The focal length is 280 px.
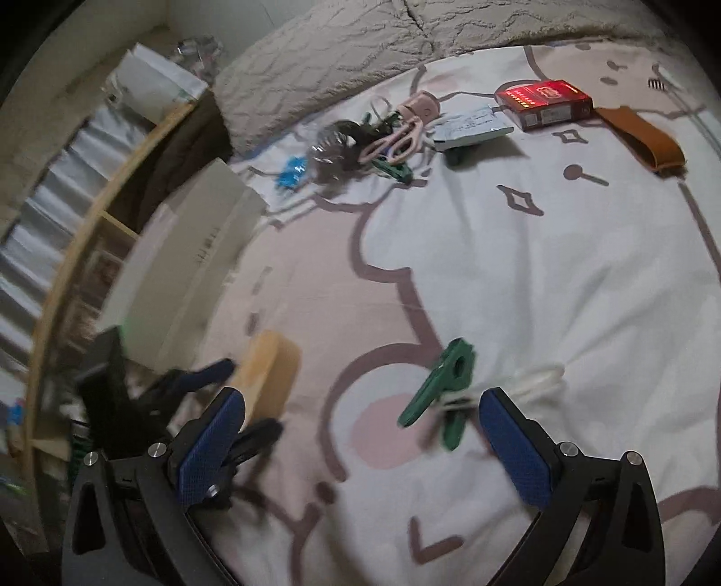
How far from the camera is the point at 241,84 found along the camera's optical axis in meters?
0.57

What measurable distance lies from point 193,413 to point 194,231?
8.96 inches

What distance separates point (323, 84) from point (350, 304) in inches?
25.23

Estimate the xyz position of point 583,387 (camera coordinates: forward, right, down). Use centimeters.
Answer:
(8.9, 9.6, 3.3)

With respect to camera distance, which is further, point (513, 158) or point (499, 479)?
point (513, 158)

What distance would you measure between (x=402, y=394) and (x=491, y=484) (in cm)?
6.6

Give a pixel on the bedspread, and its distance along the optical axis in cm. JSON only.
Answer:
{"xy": [563, 280], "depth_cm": 11.7}

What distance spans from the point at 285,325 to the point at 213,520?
0.19 metres

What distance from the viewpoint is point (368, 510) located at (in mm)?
116

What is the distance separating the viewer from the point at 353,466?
13.4 cm

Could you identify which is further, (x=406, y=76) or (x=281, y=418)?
(x=406, y=76)

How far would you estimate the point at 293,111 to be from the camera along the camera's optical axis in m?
0.58

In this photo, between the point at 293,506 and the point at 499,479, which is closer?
the point at 499,479

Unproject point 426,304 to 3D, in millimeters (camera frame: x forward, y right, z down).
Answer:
(158, 36, -4)

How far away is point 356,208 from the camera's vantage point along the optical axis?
9.76 inches

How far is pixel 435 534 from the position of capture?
94 mm

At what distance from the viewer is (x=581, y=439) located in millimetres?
80

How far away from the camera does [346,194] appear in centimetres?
27.1
